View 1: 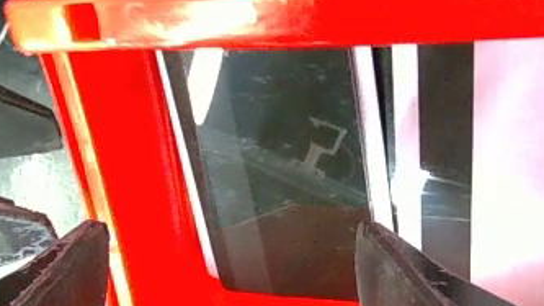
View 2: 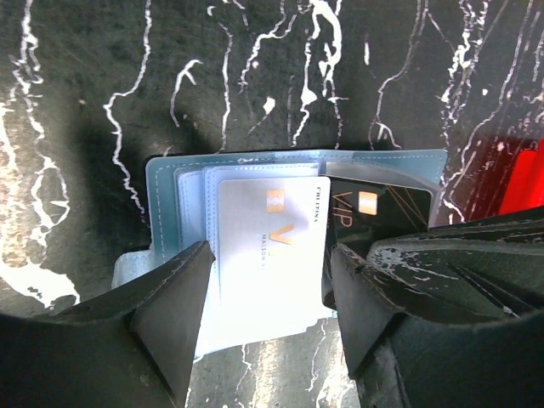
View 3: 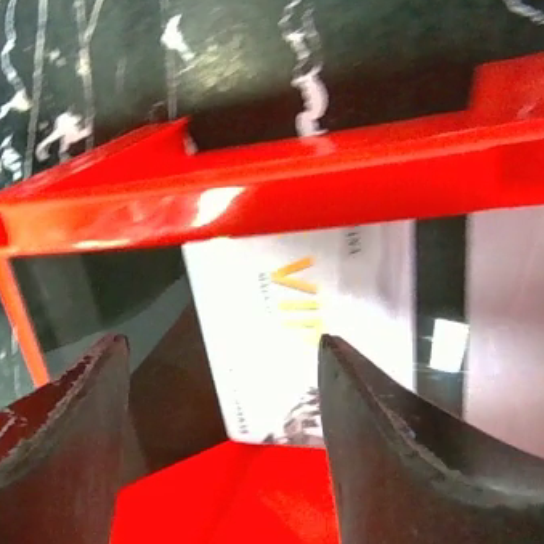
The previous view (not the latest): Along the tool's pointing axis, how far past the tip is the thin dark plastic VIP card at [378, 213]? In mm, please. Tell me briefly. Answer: Approx. 16 mm.
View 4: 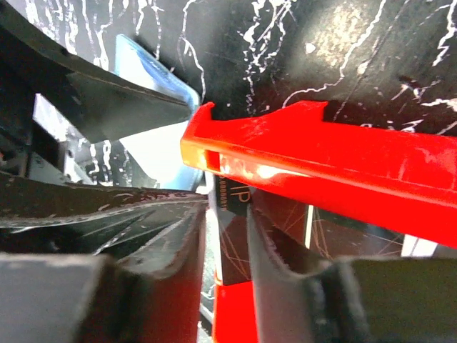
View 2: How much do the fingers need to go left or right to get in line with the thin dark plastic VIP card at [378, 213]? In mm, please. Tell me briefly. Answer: Should be 51 mm to the right.
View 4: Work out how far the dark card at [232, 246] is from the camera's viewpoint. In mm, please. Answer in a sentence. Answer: I'd estimate 159 mm.
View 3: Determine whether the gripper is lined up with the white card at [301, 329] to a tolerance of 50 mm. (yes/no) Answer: yes
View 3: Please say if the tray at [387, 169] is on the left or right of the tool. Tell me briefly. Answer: right
